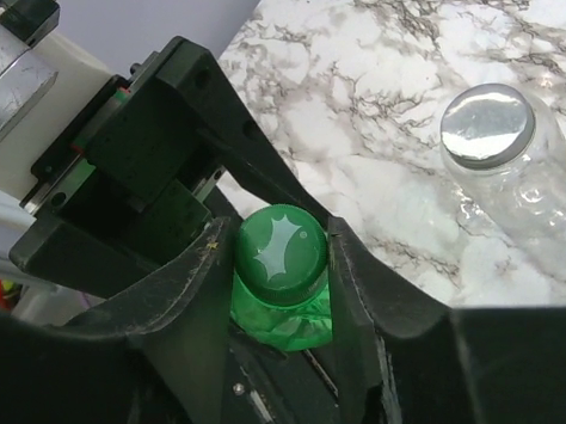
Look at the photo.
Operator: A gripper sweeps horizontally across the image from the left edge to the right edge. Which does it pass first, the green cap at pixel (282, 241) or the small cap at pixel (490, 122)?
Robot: The green cap.
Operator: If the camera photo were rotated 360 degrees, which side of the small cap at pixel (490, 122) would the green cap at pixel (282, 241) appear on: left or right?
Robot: Left.
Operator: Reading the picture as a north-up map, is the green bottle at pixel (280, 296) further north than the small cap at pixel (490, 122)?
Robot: No.
